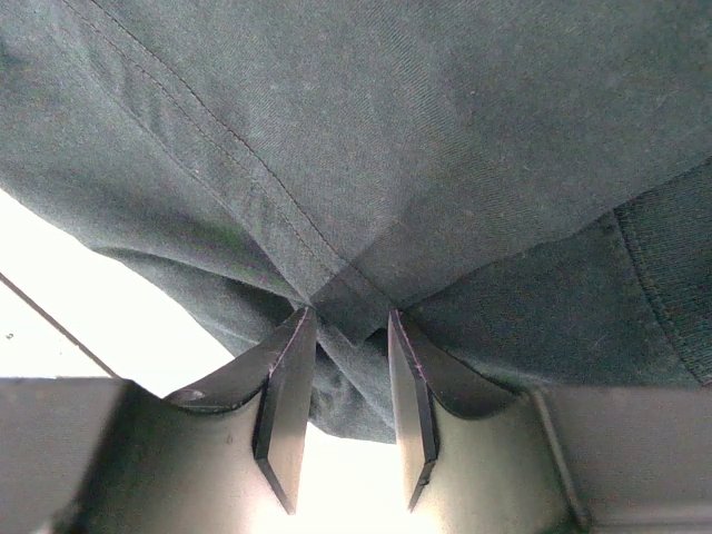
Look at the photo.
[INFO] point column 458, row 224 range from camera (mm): 115
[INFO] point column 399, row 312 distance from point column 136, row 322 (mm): 201
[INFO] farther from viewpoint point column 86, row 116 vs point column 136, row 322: point column 136, row 322
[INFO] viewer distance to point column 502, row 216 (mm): 107
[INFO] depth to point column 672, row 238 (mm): 91
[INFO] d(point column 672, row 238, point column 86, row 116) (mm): 180
